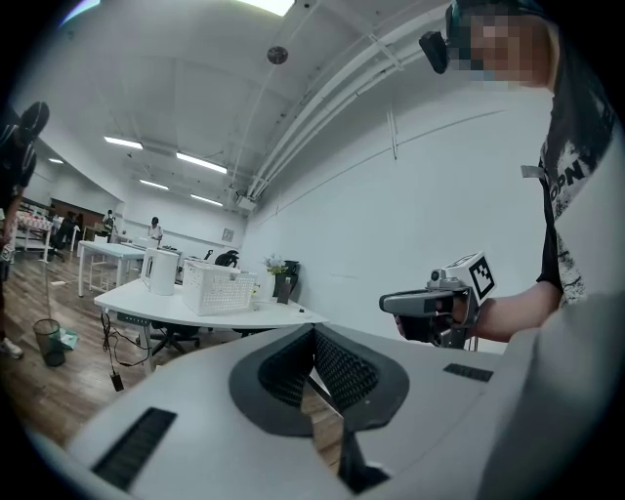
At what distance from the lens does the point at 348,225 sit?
4.254ft

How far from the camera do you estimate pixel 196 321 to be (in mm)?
470

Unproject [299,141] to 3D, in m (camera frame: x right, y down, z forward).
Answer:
(-0.170, -1.556, 1.766)

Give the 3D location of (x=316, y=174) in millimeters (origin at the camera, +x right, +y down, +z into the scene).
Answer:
(77, -1131, 1978)

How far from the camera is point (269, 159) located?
7.395ft

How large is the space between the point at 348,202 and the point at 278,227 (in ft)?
5.57

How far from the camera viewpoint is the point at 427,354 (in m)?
0.05

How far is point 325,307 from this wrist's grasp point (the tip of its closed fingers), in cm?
127.3

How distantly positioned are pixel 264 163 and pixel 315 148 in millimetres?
983

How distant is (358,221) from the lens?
3.933 ft

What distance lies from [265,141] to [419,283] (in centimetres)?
376.1

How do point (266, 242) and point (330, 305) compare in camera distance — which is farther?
point (266, 242)

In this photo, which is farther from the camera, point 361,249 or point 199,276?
point 361,249

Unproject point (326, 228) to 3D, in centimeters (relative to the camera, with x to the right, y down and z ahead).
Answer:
(15.9, -26.1, 153.9)

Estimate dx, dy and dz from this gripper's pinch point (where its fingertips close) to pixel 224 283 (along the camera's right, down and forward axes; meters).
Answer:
(-0.416, 0.092, 0.514)

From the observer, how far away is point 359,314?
99.6cm

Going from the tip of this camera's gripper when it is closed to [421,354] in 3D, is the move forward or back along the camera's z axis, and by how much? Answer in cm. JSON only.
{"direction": "back", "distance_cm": 6.0}

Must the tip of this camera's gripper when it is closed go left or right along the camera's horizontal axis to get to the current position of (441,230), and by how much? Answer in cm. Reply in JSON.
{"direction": "right", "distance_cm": 71.9}

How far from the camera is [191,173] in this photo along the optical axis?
3.94 metres

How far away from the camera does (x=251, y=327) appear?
60.1cm

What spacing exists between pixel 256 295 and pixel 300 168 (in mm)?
2406

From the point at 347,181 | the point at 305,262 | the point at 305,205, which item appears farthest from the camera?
the point at 305,205

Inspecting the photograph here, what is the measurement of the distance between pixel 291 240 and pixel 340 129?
1808 millimetres

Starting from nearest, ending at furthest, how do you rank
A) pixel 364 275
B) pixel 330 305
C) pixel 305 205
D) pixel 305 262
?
pixel 364 275
pixel 330 305
pixel 305 262
pixel 305 205

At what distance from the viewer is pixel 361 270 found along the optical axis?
107.8 cm

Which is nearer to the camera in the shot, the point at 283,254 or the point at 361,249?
the point at 361,249

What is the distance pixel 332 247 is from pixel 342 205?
434 mm
